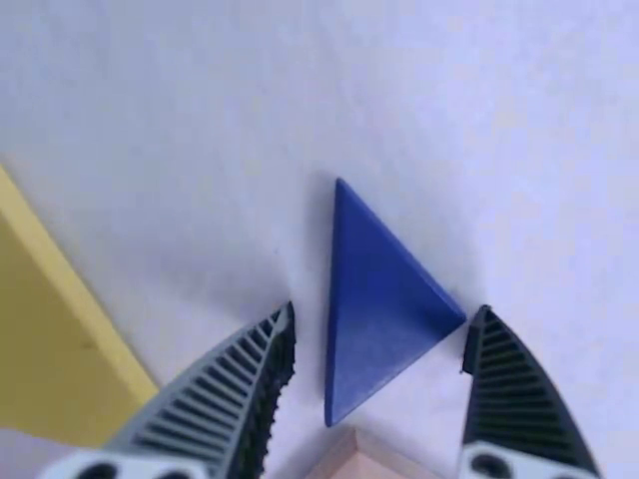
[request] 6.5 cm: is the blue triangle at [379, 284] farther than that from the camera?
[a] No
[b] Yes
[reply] b
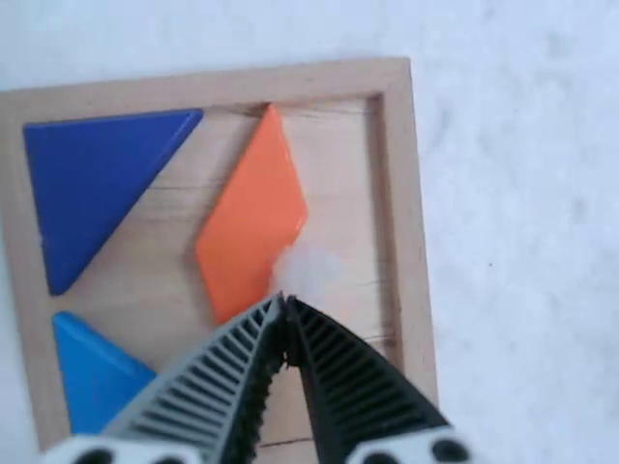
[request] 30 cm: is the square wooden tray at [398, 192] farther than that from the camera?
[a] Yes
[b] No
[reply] b
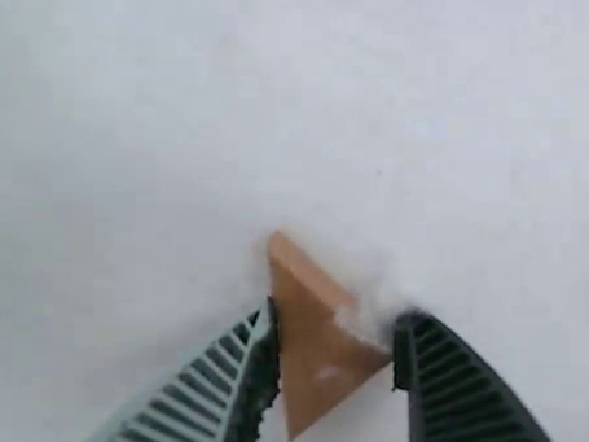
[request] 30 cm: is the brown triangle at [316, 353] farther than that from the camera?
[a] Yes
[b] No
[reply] b
